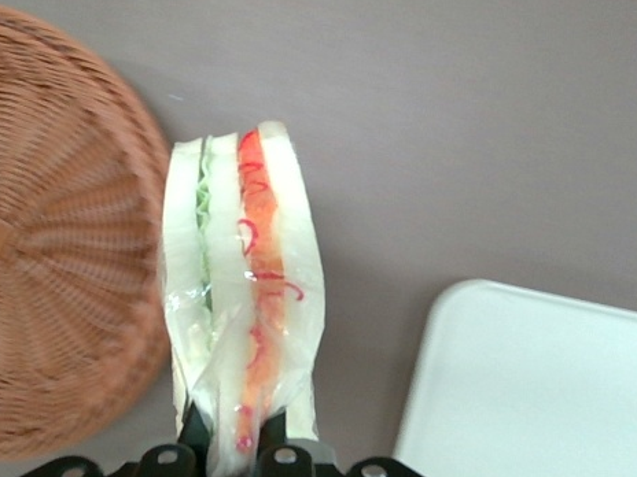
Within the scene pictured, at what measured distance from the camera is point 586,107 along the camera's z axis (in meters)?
0.37

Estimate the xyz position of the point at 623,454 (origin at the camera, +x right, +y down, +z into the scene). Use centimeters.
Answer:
(22.1, 15.7, 39.9)

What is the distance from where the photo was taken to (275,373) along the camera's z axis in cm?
14.6

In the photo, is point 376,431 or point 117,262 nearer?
point 117,262

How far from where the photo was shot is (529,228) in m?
0.38

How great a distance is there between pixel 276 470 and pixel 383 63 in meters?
0.31

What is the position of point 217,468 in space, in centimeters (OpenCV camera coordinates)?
(-2.5, 5.7, 13.0)

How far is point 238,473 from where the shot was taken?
0.426 ft

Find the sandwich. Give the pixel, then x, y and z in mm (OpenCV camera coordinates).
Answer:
(238, 280), at (-25, 13, 163)

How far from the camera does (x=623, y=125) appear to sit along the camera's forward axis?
0.37 meters

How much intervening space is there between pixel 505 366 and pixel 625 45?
232mm

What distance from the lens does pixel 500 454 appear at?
0.40 metres

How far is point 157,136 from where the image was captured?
312 millimetres

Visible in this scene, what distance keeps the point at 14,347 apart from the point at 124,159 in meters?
0.16

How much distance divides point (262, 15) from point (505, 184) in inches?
7.99

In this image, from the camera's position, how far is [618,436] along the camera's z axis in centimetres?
39.7

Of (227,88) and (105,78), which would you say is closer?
(105,78)
